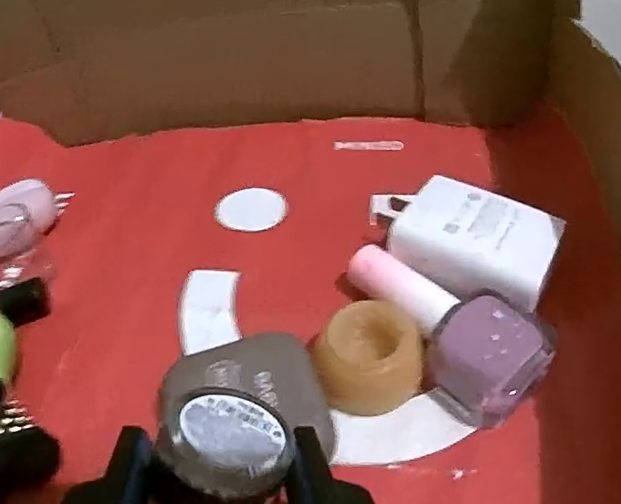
1. Of point (509,361) and point (151,295), which one is farther from the camera?
point (151,295)
2. Which is closer to the camera if you compare point (240,25) and point (403,305)?
point (403,305)
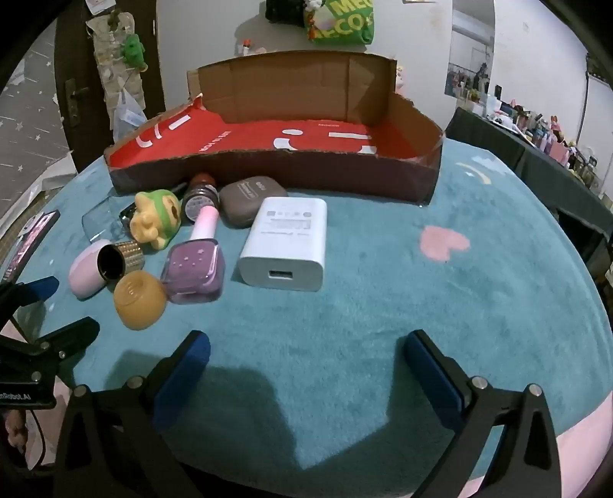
3. Of point (378,201) and point (250,240), which one is farther from the camera?
point (378,201)
4. Which is closer to the camera if you compare point (283,454) and point (413,252)?
point (283,454)
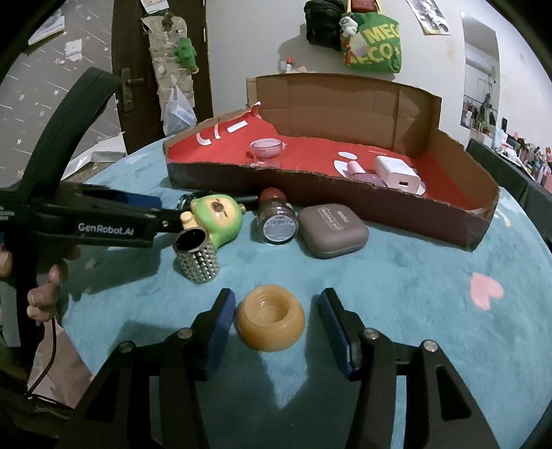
5. Of point (401,96) and point (269,120), which one is farther from the camera?
point (269,120)
6. Which is closer to the camera if you compare point (210,235) and point (439,151)?
point (210,235)
